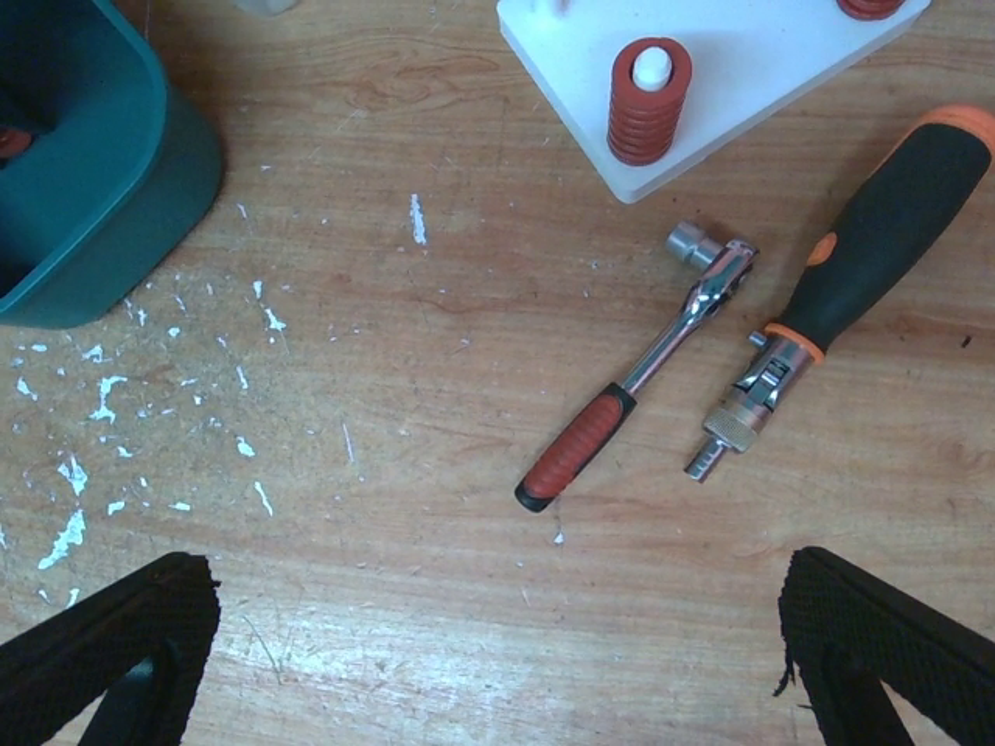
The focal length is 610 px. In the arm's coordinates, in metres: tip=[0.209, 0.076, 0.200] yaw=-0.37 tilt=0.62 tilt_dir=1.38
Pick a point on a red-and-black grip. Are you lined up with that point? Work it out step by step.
Red-and-black grip: at (577, 443)
Where the gripper would land if lowered vertically: (552, 498)
Error right in the image ≈ 0.012 m
Error up in the image ≈ 0.024 m
Image right, in the arm's axes = (cos(yaw), sin(yaw)) = (cos(-0.37), sin(-0.37)) = (0.932, -0.362)
Image up, in the arm's axes = (-sin(yaw), cos(yaw)) = (0.362, 0.932)
Move = error right * image right + error up * image up = 0.012 * (0.932, -0.362) + 0.024 * (0.362, 0.932) = (0.020, 0.018) m
Goal = tip + move = (0.209, 0.076) + (0.020, 0.018) = (0.229, 0.094) m
Length of the move = sqrt(0.020^2 + 0.018^2) = 0.027 m
Lined up (within 0.02 m)? 0.027 >= 0.02, so no
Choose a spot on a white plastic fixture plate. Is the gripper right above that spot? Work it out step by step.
White plastic fixture plate: at (762, 62)
Where the gripper would land if lowered vertically: (552, 498)
Error right in the image ≈ 0.099 m
Error up in the image ≈ 0.195 m
Image right, in the arm's axes = (cos(yaw), sin(yaw)) = (cos(-0.37), sin(-0.37)) = (0.932, -0.362)
Image up, in the arm's axes = (-sin(yaw), cos(yaw)) = (0.362, 0.932)
Move = error right * image right + error up * image up = 0.099 * (0.932, -0.362) + 0.195 * (0.362, 0.932) = (0.163, 0.146) m
Goal = tip + move = (0.209, 0.076) + (0.163, 0.146) = (0.372, 0.222) m
Length of the move = sqrt(0.163^2 + 0.146^2) = 0.219 m
Lined up (within 0.02 m)? 0.219 >= 0.02, so no
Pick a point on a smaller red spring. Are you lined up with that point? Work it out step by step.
Smaller red spring: at (649, 101)
Where the gripper would land if lowered vertically: (552, 498)
Error right in the image ≈ 0.042 m
Error up in the image ≈ 0.151 m
Image right, in the arm's axes = (cos(yaw), sin(yaw)) = (cos(-0.37), sin(-0.37)) = (0.932, -0.362)
Image up, in the arm's axes = (-sin(yaw), cos(yaw)) = (0.362, 0.932)
Move = error right * image right + error up * image up = 0.042 * (0.932, -0.362) + 0.151 * (0.362, 0.932) = (0.094, 0.126) m
Goal = tip + move = (0.209, 0.076) + (0.094, 0.126) = (0.303, 0.202) m
Length of the move = sqrt(0.094^2 + 0.126^2) = 0.157 m
Lined up (within 0.02 m)? 0.157 >= 0.02, so no
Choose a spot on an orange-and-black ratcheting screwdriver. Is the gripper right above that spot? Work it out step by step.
Orange-and-black ratcheting screwdriver: at (871, 233)
Where the gripper would land if lowered vertically: (552, 498)
Error right in the image ≈ 0.131 m
Error up in the image ≈ 0.107 m
Image right, in the arm's axes = (cos(yaw), sin(yaw)) = (cos(-0.37), sin(-0.37)) = (0.932, -0.362)
Image up, in the arm's axes = (-sin(yaw), cos(yaw)) = (0.362, 0.932)
Move = error right * image right + error up * image up = 0.131 * (0.932, -0.362) + 0.107 * (0.362, 0.932) = (0.161, 0.052) m
Goal = tip + move = (0.209, 0.076) + (0.161, 0.052) = (0.370, 0.128) m
Length of the move = sqrt(0.161^2 + 0.052^2) = 0.169 m
Lined up (within 0.02 m)? 0.169 >= 0.02, so no
